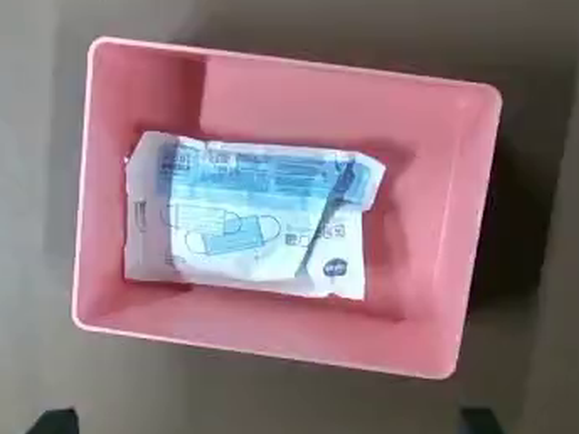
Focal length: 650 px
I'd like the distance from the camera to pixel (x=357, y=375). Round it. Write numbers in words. sixty-five centimetres
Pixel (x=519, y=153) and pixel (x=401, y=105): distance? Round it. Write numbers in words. twelve centimetres
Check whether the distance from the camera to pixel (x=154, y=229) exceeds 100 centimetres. nope
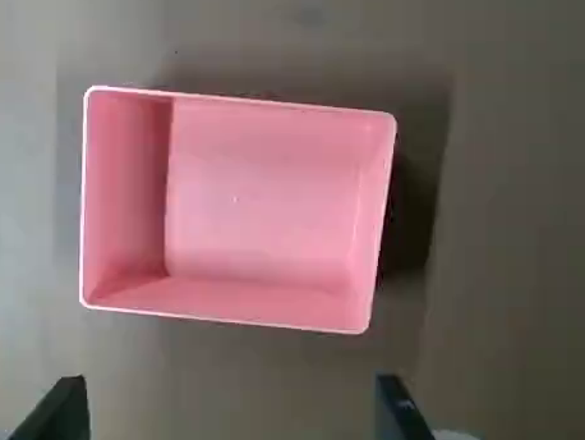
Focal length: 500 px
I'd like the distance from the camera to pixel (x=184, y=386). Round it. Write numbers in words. sixty-seven centimetres
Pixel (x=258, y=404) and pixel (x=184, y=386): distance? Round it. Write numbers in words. ten centimetres
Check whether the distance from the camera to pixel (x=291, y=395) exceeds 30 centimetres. yep
